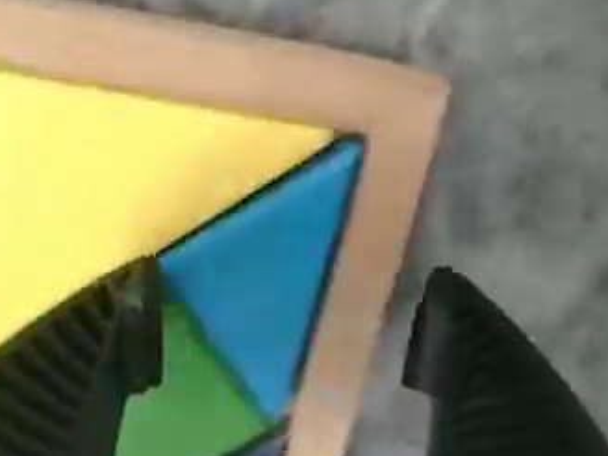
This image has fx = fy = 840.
> distance from the surface at 362,366 to the surface at 501,191? Roughly is fine.
About 4 cm.
> Estimate the distance between the camera and the surface at 82,241. Roughly is fine.
About 12 cm.
> Check whether the distance from the camera to the surface at 351,399 is below 25 cm. Return a boolean.
True
> Give me the depth of the surface at 258,0. Roughly is fine.
About 12 cm.
> Tell me how far into the scene the surface at 501,191 sits, measured from the camera. Roughly is fine.
About 14 cm.
> The surface at 432,249 — depth? Roughly is fine.
About 14 cm.
> Tell me the distance between the surface at 432,249 and the surface at 351,399. Roughly is fine.
About 3 cm.
